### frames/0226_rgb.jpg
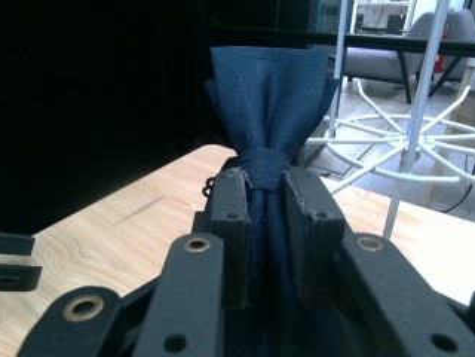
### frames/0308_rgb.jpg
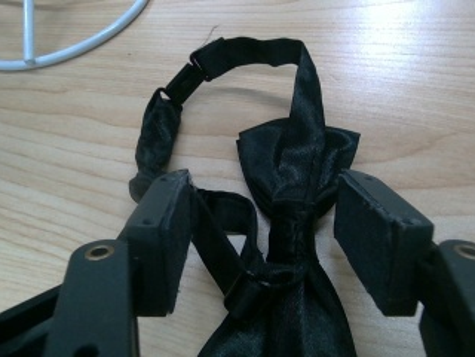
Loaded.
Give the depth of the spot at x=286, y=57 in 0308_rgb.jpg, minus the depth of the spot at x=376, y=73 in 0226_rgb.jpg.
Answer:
-2.819 metres
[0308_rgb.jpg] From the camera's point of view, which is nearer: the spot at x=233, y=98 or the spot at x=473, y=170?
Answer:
The spot at x=473, y=170
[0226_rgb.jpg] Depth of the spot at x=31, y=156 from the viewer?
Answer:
1.021 metres
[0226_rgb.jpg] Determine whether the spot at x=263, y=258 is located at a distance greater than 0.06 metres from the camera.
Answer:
Yes
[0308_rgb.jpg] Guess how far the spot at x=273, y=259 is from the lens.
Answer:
0.101 metres
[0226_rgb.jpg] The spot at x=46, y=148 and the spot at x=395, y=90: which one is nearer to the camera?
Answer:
The spot at x=46, y=148
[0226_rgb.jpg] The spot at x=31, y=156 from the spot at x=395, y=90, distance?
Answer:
3.303 metres
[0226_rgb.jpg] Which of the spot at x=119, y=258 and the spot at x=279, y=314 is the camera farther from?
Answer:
The spot at x=119, y=258
